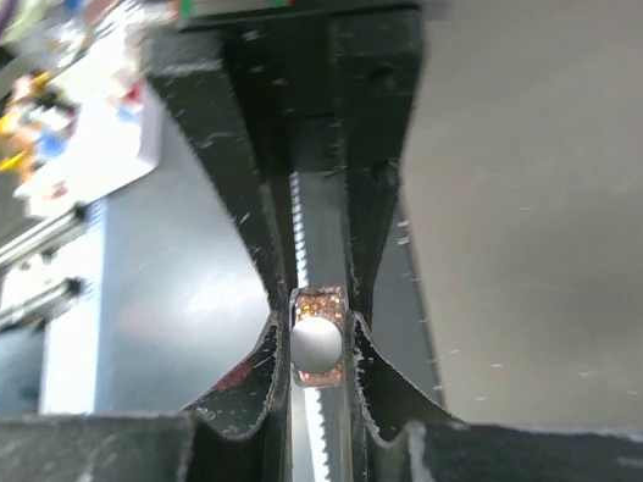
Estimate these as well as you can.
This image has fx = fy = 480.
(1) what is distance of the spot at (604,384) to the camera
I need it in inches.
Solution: about 12.5 inches
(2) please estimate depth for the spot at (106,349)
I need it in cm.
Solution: about 64.1 centimeters
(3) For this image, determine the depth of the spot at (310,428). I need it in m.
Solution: about 0.432 meters
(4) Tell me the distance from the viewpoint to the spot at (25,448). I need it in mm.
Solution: about 33 millimeters
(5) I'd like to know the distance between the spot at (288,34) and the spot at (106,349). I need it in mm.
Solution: about 623 millimeters
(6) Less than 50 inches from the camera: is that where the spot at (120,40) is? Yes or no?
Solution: yes
